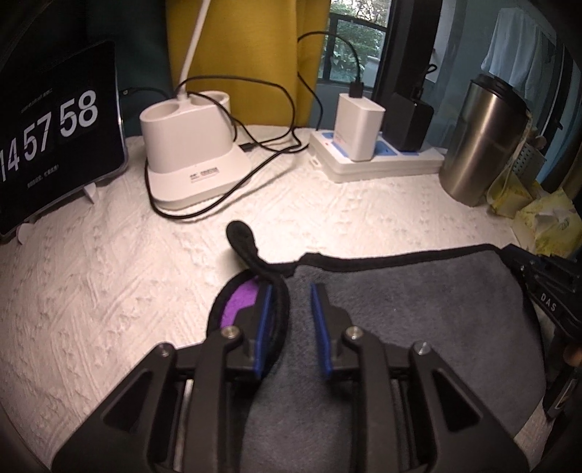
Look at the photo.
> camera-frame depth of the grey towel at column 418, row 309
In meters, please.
0.129
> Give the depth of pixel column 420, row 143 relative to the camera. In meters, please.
0.226
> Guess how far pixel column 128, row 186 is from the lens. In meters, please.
0.188
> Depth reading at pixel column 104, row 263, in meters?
0.132
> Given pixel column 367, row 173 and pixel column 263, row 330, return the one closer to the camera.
pixel column 263, row 330
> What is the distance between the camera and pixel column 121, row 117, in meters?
0.168
